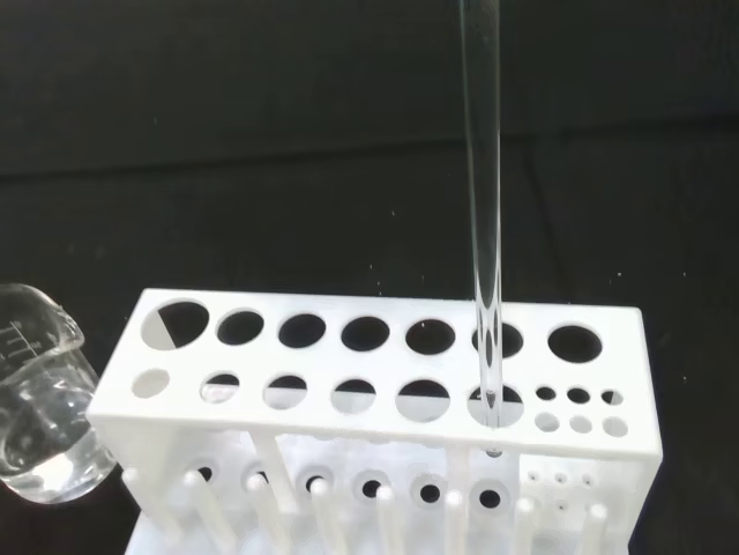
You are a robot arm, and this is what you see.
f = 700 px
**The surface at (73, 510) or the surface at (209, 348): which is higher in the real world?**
the surface at (209, 348)

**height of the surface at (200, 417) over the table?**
8.9 centimetres

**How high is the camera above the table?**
33.2 centimetres

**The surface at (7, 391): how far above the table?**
6.6 centimetres

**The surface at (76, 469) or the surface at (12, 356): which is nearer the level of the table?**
the surface at (76, 469)

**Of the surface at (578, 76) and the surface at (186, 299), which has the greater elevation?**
the surface at (186, 299)

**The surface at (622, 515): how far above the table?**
3.1 centimetres

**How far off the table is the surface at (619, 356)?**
9.0 centimetres

